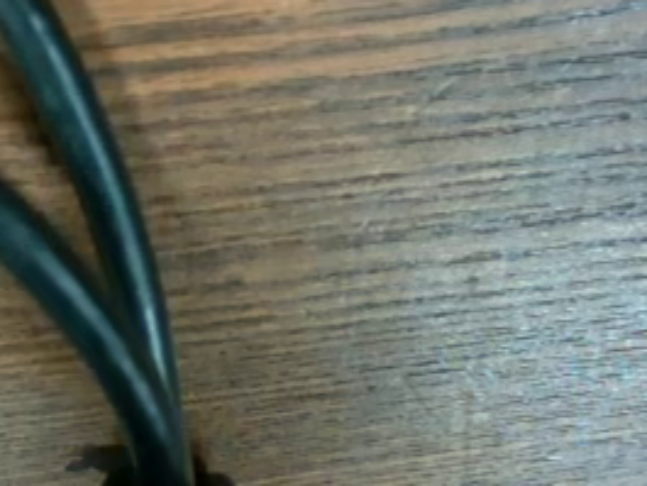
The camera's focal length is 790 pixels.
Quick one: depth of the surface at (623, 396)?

In camera coordinates, the surface at (623, 396) has a depth of 10.8 centimeters.

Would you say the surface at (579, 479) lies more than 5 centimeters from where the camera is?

Yes

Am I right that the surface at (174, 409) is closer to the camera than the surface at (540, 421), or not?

Yes

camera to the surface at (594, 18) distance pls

Seen from the camera, the surface at (594, 18) lies at a depth of 8.3 centimeters.

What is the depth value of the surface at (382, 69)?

Judging by eye, the surface at (382, 69) is 7.9 centimeters from the camera.

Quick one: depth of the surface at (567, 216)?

Relative to the camera, the surface at (567, 216) sits at a depth of 9.3 centimeters.

